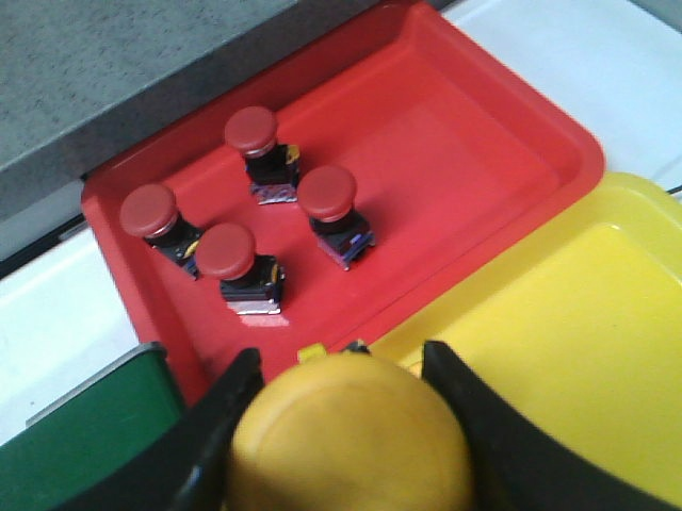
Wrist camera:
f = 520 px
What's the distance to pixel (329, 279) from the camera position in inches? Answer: roughly 14.8 inches
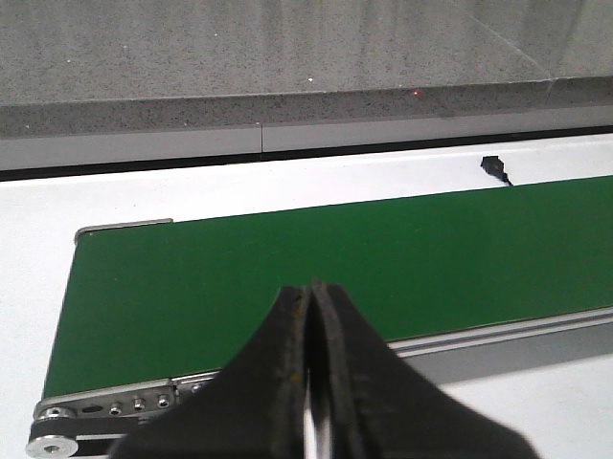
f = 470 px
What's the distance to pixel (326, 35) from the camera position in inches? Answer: roughly 24.5 inches
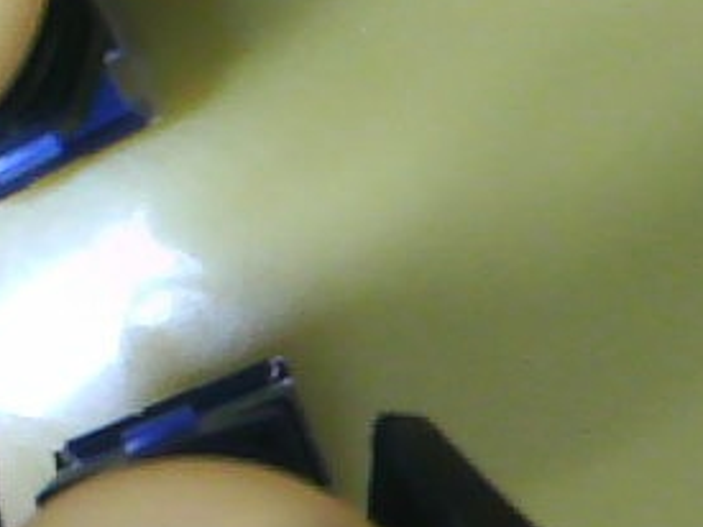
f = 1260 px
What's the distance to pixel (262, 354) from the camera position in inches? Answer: roughly 6.7 inches
